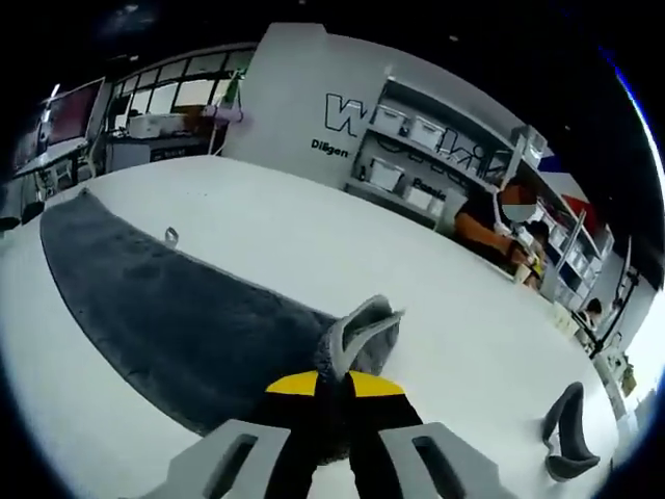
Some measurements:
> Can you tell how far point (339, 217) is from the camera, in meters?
Around 0.590 meters
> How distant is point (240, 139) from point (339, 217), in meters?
Around 2.518 meters
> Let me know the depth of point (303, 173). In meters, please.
Around 2.511 meters
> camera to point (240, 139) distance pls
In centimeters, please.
Around 224.3 centimeters
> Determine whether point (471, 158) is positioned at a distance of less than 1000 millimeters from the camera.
No
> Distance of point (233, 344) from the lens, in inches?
Around 6.7 inches
